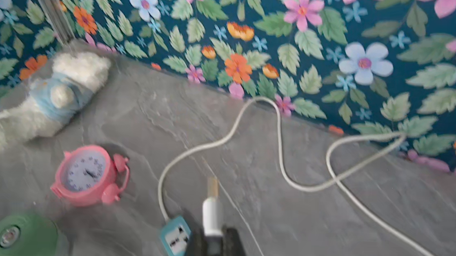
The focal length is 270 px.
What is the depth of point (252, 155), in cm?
60.6
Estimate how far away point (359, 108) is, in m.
0.549
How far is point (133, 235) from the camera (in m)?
0.509
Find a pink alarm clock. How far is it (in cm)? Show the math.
Location: (86, 173)
Endpoints: (60, 165), (123, 190)
Size in the image = √((123 - 60)² + (190 - 165)²) = 68 px
Real size ≈ 13.6 cm
Depth = focal length · real size / size in the image = 270 · 13.6 / 68 = 54.0 cm
